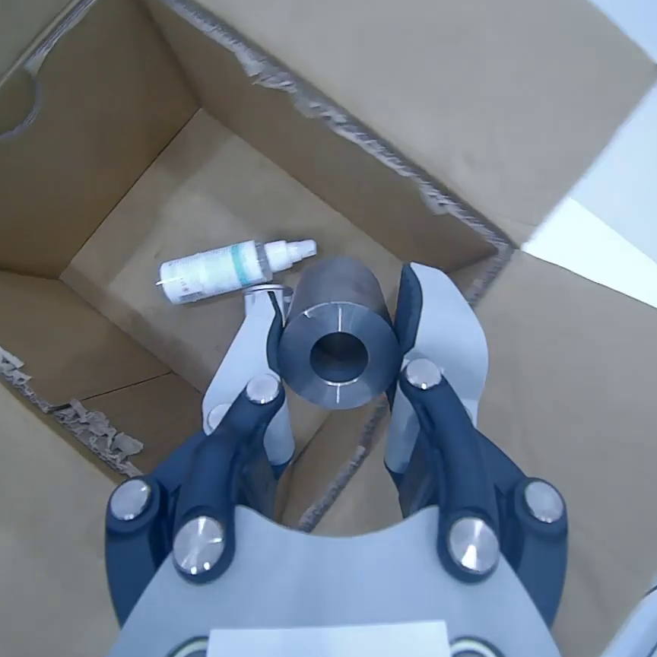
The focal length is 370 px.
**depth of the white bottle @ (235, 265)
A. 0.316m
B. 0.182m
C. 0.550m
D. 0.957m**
A

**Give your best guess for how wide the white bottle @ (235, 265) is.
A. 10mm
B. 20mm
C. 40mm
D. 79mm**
C

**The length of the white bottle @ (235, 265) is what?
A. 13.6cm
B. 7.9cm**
A

